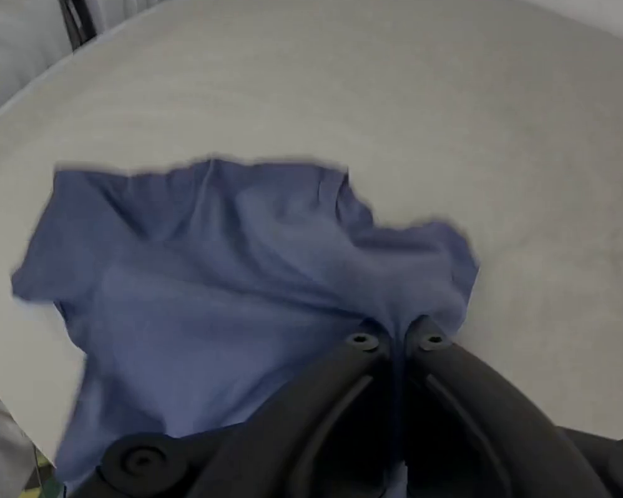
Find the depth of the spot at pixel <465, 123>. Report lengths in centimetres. 36.3 centimetres
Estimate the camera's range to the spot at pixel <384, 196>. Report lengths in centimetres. 31.7 centimetres
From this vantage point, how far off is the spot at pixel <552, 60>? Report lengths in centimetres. 45.3 centimetres
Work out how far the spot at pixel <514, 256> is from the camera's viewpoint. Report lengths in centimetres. 27.1 centimetres
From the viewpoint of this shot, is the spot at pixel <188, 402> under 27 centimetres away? yes
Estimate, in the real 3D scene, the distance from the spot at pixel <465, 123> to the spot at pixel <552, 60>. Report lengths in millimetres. 308 millimetres
